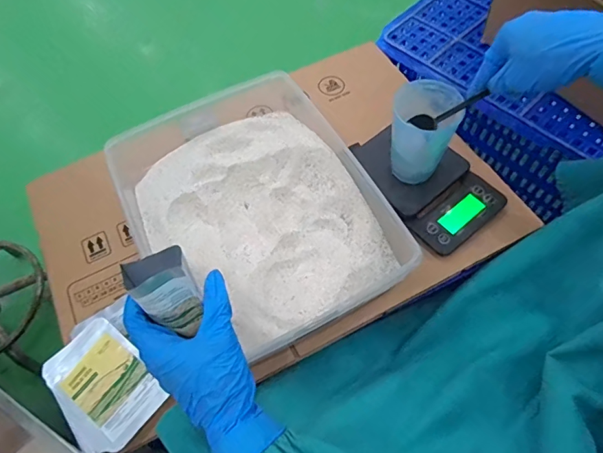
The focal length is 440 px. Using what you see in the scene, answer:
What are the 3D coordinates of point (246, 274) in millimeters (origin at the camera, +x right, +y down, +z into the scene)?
(-64, 57, 524)

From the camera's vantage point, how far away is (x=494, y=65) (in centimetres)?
43.4

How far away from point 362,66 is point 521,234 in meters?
0.379

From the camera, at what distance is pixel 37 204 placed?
2.168ft

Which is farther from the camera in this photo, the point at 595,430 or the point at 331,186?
the point at 331,186

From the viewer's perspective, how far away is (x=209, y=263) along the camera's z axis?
1.737 feet

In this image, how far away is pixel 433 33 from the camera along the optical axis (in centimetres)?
81.0

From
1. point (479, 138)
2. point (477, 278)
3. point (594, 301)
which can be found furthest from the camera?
point (479, 138)

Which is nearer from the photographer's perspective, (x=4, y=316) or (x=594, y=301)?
(x=594, y=301)

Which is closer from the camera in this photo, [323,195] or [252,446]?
[252,446]

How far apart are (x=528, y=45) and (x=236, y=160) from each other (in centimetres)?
39.6

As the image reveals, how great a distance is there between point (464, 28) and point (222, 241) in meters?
0.604

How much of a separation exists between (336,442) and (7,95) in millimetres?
1373

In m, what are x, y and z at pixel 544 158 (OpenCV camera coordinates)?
(0.388, -0.108, 0.711)

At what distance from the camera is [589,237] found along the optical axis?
521 millimetres

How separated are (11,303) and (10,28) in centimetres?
80.3

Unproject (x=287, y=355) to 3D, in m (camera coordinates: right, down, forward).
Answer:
(-0.016, 0.150, 0.516)

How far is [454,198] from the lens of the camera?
1.949 feet

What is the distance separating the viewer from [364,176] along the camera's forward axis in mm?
556

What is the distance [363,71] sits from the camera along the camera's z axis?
748 millimetres

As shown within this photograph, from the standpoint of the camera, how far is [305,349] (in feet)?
1.732

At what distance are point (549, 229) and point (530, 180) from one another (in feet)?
0.762

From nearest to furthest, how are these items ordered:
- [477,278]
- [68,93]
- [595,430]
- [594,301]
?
1. [595,430]
2. [594,301]
3. [477,278]
4. [68,93]
